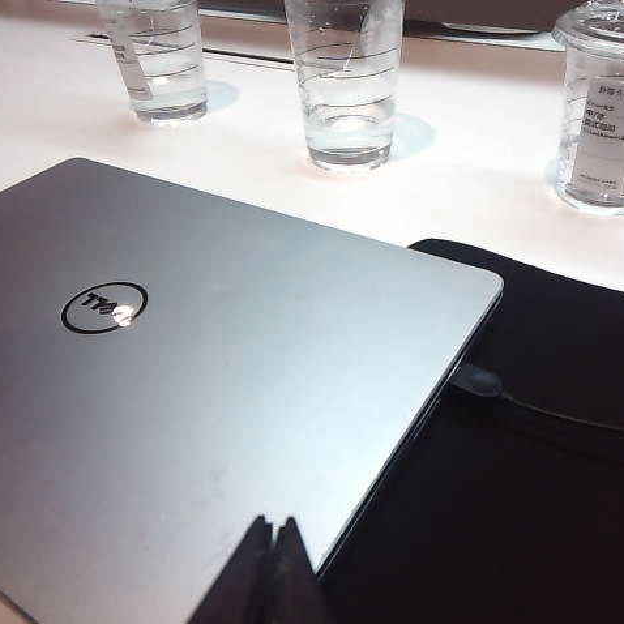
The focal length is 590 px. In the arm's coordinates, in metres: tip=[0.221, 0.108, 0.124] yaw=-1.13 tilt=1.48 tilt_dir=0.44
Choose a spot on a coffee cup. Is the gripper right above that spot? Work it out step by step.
Coffee cup: at (346, 80)
Spot straight below the gripper: below the picture
Offset right in the picture ≈ 0.009 m
Offset up in the picture ≈ 0.359 m
Picture right, in the arm's axes = (cos(yaw), sin(yaw)) = (cos(-1.13), sin(-1.13)) = (0.427, -0.904)
Picture up, in the arm's axes = (-sin(yaw), cos(yaw)) = (0.904, 0.427)
Move = offset right · picture right + offset up · picture up = 0.009 · (0.427, -0.904) + 0.359 · (0.904, 0.427) = (0.328, 0.145) m
Target = tip + move = (0.221, 0.108) + (0.328, 0.145) = (0.549, 0.253) m
Length of the move = √(0.328² + 0.145²) = 0.359 m
Lined up (within 0.02 m)? 0.359 ≥ 0.02, so no
